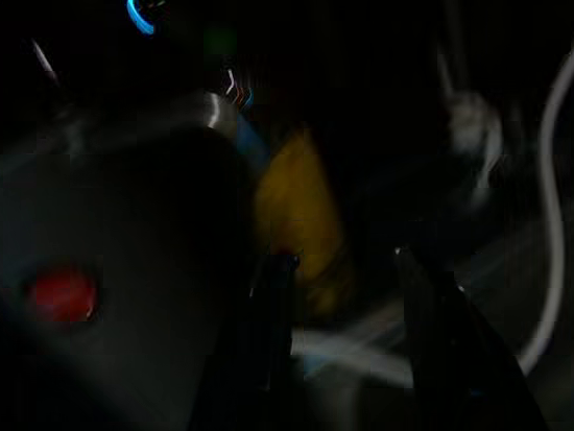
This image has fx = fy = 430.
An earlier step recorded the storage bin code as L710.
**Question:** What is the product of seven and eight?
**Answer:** Fifty-six

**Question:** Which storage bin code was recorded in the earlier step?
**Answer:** L710

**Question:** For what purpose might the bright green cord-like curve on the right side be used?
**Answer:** The curve is whitish, not green.

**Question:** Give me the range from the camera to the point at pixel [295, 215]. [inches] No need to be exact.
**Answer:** 15

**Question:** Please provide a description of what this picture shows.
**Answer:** The picture is a dark, blurred view of two black gripper fingers in front of a yellow object, with a dark grey surface bearing a red spot on the left and a pale cord-like curve on the right.

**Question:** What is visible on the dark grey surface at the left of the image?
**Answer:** A red, rounded spot

